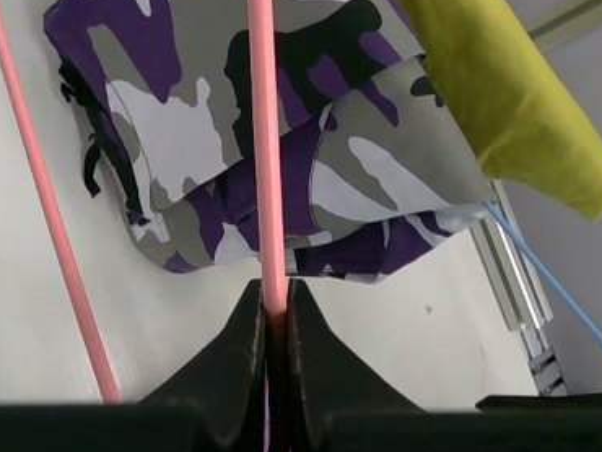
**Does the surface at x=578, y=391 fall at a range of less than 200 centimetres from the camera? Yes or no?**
Yes.

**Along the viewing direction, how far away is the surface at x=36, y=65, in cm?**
Maybe 51.1 centimetres.

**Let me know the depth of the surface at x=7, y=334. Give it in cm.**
45.6 centimetres, roughly.

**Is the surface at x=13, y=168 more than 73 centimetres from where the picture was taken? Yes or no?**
No.

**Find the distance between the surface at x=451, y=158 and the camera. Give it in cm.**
32.0 centimetres, roughly.

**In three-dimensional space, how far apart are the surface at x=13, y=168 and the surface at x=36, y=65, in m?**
Just about 0.091 metres.

